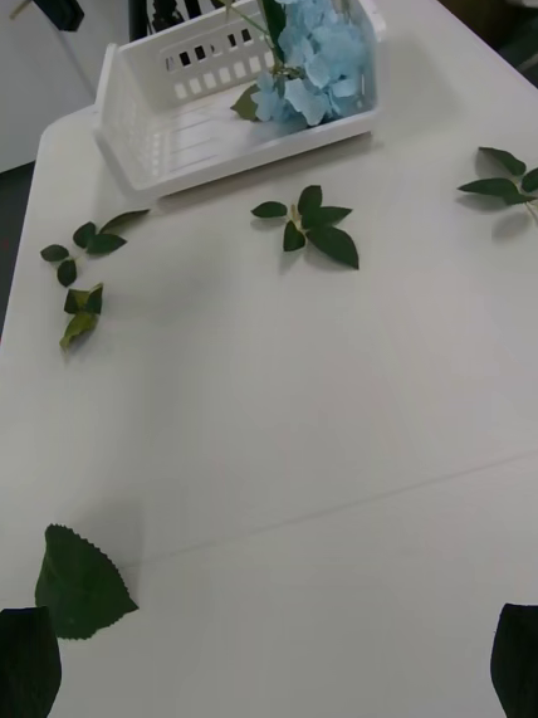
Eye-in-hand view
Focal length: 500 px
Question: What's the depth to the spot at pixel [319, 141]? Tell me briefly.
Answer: Its depth is about 630 mm.

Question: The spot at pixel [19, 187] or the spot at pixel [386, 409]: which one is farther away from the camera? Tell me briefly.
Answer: The spot at pixel [19, 187], by depth.

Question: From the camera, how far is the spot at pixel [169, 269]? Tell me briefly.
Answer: I'd say 608 mm.

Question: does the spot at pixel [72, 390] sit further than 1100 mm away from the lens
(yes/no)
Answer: no

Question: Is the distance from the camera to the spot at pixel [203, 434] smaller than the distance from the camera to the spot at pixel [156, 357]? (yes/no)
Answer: yes

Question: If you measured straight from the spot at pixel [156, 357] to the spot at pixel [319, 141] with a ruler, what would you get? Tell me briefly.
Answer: About 345 mm, straight-line.

